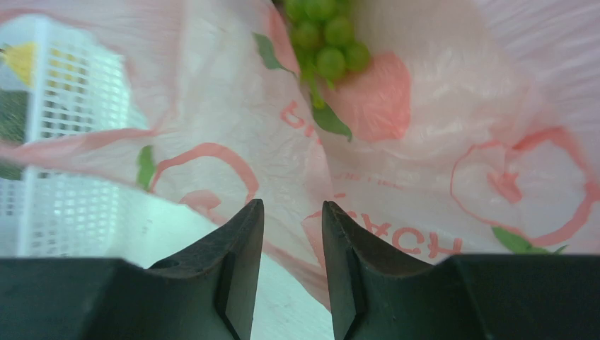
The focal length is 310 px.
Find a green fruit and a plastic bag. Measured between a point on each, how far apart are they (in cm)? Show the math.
Green fruit: pixel (330, 57), depth ≈ 19.6 cm
Plastic bag: pixel (468, 159), depth ≈ 17.4 cm
Difference in the image plane ≈ 10.1 cm
Depth difference = 19.6 - 17.4 = 2.2 cm
Total distance = sqrt(difference in the image plane^2 + depth difference^2) = sqrt(10.1^2 + 2.2^2) = 10.3 cm
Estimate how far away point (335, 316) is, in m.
0.105
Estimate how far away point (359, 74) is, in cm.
21.0
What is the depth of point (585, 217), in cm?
14.5
